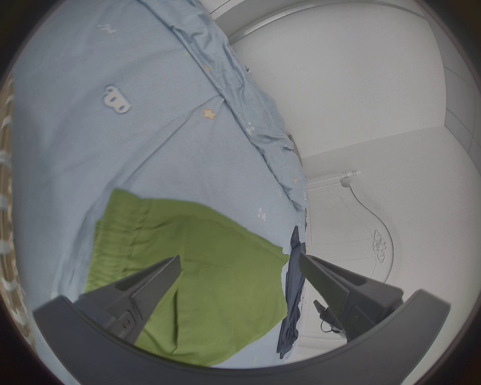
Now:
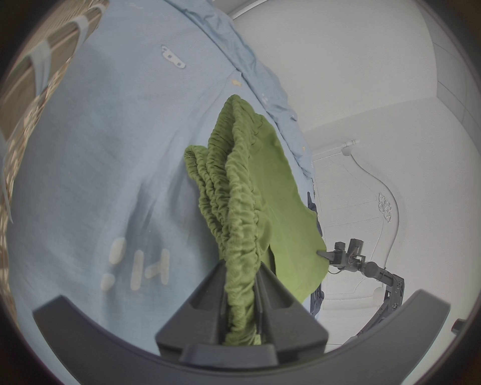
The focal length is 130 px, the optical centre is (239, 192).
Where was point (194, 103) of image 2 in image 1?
[120, 163]
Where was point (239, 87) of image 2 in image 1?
[211, 119]
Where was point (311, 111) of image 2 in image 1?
[313, 137]
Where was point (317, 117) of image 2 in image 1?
[318, 143]
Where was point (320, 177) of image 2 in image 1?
[315, 208]
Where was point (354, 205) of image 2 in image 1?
[347, 242]
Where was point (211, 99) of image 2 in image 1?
[149, 149]
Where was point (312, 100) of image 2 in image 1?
[315, 125]
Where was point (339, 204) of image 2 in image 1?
[331, 239]
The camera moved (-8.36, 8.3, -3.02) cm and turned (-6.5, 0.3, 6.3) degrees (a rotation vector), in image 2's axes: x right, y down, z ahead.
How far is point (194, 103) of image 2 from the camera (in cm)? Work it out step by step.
In image 1: (120, 163)
Lens distortion: too large to triangulate
Depth ~ 14.1 cm
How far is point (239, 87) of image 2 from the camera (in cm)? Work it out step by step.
In image 1: (211, 119)
Lens distortion: too large to triangulate
Depth ~ 28.2 cm
